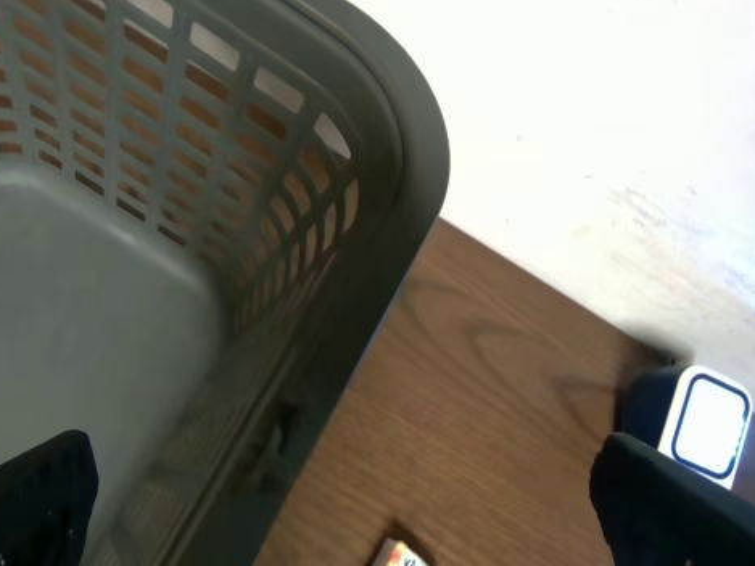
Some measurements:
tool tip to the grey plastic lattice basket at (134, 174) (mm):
318
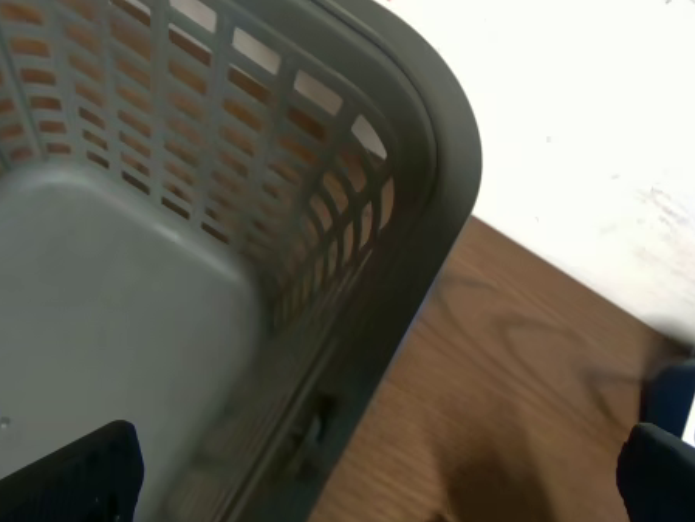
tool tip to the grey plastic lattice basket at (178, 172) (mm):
317
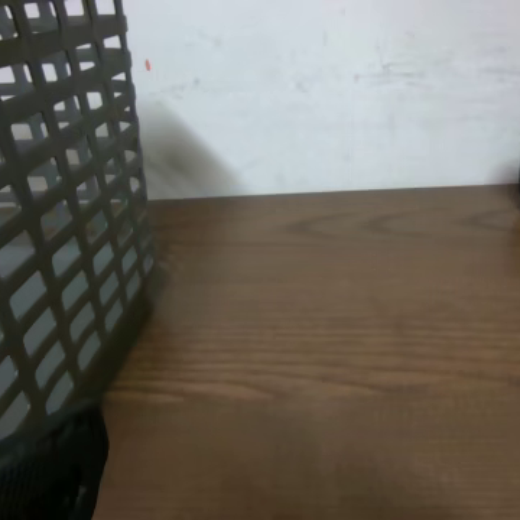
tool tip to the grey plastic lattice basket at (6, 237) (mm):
187
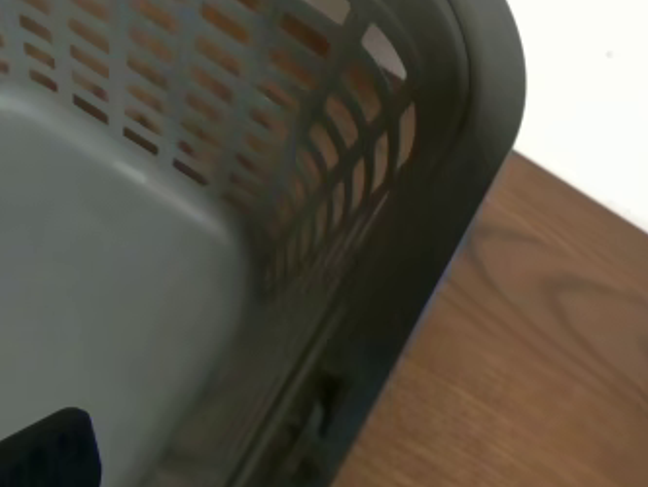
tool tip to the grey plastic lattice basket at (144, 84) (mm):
308
